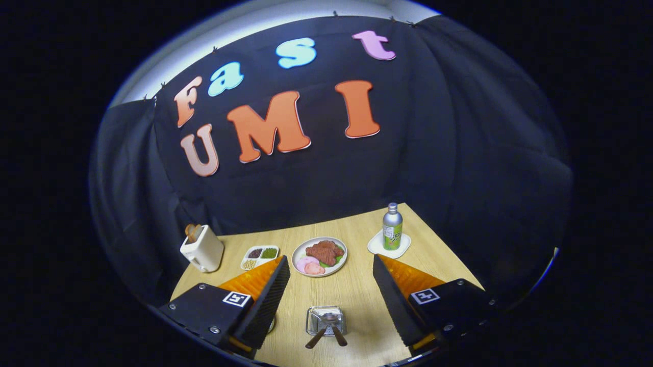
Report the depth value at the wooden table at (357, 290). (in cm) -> 38.3 centimeters from the camera.
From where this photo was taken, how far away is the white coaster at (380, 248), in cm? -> Maybe 51.1 centimeters.
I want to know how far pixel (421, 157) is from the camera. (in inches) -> 29.5 inches from the camera.
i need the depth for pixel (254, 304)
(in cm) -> 6.3 centimeters from the camera.
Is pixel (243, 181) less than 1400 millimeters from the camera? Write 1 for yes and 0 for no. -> 1
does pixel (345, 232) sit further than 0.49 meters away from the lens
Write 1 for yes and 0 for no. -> 1
